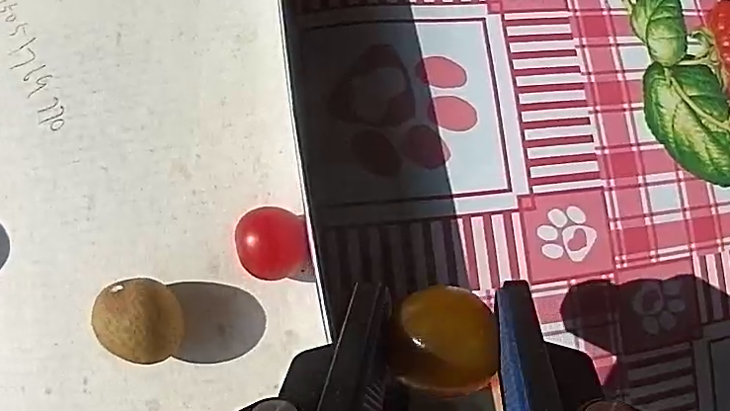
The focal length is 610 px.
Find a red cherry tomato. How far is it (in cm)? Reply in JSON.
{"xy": [269, 237], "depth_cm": 16.3}
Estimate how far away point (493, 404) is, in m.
0.177
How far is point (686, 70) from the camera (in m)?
0.216
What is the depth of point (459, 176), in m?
0.195
